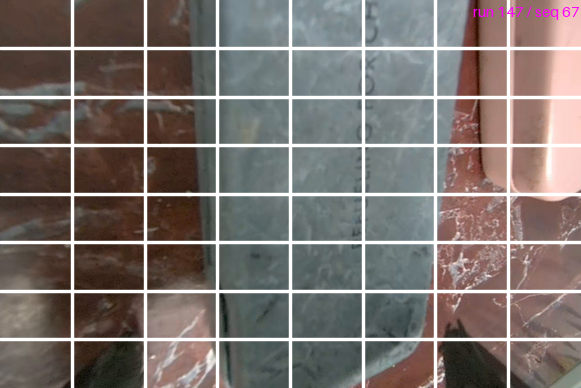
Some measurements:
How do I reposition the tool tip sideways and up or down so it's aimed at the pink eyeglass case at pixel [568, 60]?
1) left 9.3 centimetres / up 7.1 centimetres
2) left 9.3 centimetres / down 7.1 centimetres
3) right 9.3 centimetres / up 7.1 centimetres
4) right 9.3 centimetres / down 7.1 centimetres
3
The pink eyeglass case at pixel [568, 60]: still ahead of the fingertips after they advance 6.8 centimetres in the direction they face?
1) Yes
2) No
2
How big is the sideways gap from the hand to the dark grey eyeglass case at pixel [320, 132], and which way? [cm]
right 0.6 centimetres
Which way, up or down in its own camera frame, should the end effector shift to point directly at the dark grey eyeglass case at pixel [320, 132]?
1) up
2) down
1
